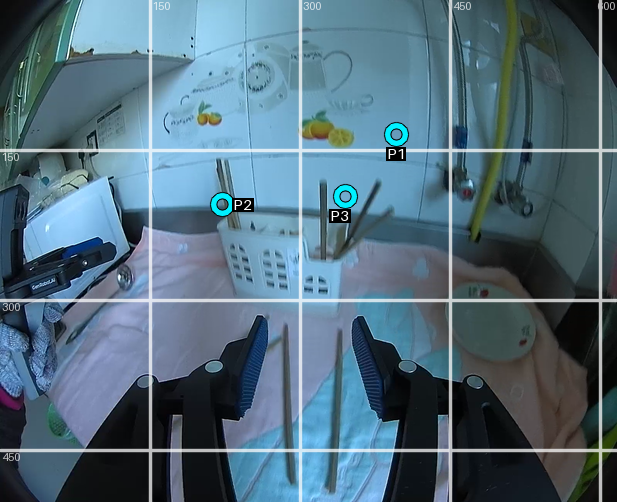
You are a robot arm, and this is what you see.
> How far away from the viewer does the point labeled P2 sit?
around 505mm
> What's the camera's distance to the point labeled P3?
around 432mm
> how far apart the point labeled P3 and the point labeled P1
around 153mm
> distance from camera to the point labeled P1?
around 343mm
